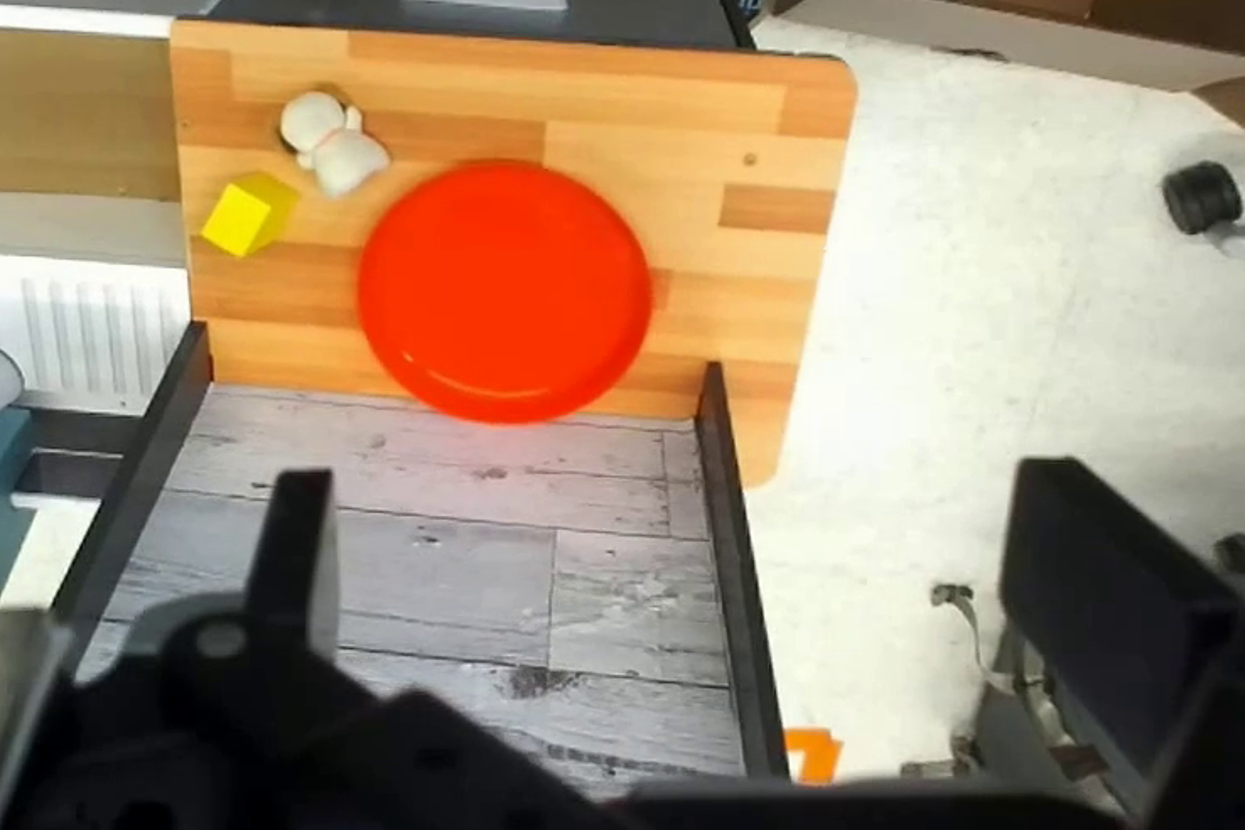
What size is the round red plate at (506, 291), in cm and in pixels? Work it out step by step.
Physical size ≈ 18.3 cm
Edges: (356, 292), (653, 292)
Size in pixels = 653 − 356 = 297 px
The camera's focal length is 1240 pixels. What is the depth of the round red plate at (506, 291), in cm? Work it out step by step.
Depth = focal length × physical size ÷ size in pixels = 1240 × 18.3 ÷ 297 = 76.4 cm
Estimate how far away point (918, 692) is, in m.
1.581
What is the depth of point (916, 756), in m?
1.639
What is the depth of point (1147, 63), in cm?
92.1
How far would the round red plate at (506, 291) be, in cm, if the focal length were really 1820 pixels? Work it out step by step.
Depth = focal length × physical size ÷ size in pixels = 1820 × 18.3 ÷ 297 = 112.1 cm
